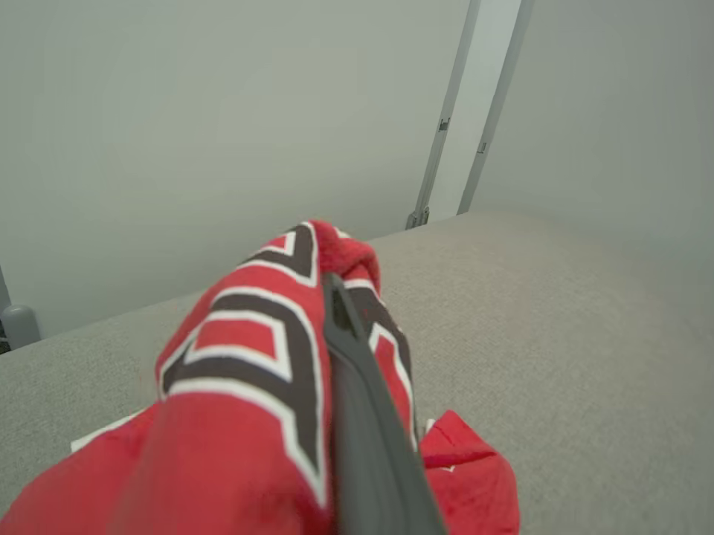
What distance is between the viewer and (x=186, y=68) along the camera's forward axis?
1.550 ft

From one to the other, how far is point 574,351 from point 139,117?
0.586 m

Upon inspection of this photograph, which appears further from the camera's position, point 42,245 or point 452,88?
point 452,88

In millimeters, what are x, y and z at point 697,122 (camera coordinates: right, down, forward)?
(668, -286, 744)

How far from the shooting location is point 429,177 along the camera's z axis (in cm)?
111.8

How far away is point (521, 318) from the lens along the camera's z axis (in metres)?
0.411

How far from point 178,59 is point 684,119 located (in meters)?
0.941

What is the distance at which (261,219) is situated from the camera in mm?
702

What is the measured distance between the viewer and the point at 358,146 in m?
0.825

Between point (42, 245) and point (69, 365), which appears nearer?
point (69, 365)

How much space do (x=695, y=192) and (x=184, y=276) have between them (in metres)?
1.025

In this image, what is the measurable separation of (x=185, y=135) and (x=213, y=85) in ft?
0.277

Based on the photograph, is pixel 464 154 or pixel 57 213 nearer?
pixel 57 213

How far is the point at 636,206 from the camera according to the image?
851mm

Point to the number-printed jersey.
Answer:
[246,357]

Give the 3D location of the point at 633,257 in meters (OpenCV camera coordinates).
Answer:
(0.474, -0.017, 0.662)

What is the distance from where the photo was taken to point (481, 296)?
44.2 centimetres

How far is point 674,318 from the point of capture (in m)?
0.488
